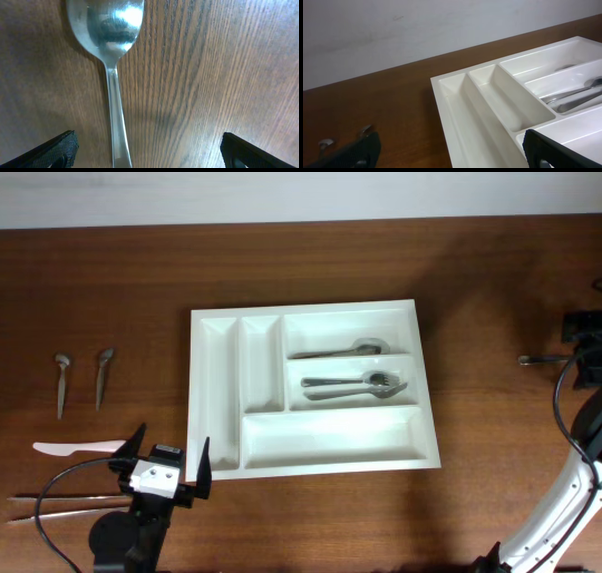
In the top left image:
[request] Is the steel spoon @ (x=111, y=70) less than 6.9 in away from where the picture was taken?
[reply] Yep
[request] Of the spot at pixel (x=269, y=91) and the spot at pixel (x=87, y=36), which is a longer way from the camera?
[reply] The spot at pixel (x=269, y=91) is farther.
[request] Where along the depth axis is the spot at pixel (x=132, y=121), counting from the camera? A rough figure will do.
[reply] The camera is 5 in from the spot at pixel (x=132, y=121).
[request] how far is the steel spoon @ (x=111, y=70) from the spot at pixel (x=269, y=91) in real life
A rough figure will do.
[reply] My estimate is 5 in.
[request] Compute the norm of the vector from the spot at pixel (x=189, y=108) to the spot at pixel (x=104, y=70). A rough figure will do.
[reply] Best guess: 3 in.
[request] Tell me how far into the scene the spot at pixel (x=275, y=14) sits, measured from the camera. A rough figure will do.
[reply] I'd say 4 in.
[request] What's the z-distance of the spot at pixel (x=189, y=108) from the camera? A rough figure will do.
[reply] Somewhere near 5 in.
